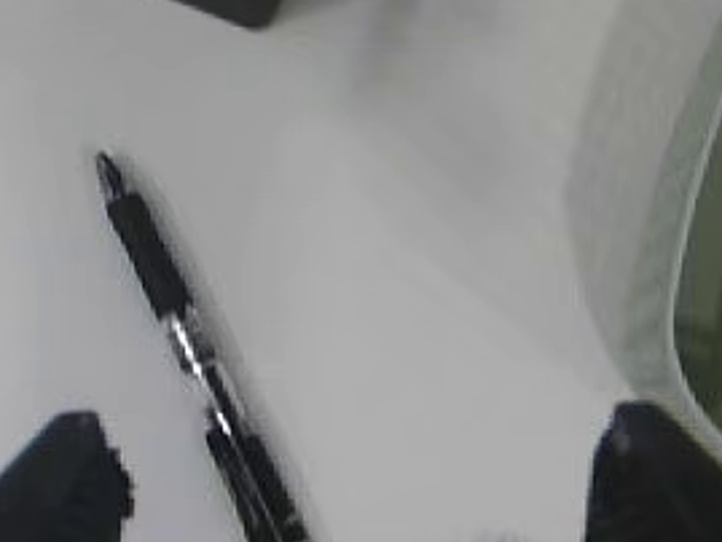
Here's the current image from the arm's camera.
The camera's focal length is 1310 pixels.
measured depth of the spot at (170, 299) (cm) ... 38.2
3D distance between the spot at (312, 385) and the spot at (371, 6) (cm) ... 12.0
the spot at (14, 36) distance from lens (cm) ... 40.3
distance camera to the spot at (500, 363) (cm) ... 39.2
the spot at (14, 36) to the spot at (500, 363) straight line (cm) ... 17.9
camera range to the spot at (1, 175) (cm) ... 39.4
